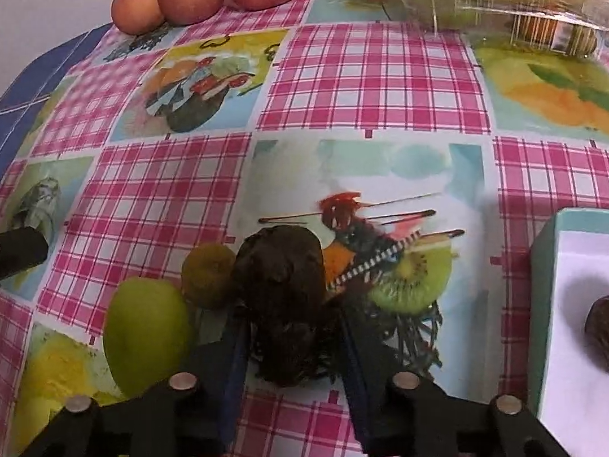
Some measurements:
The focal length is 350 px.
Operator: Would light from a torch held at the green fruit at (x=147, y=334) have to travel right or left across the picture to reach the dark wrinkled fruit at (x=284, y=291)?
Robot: right
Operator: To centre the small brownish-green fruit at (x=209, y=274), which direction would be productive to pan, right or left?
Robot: left
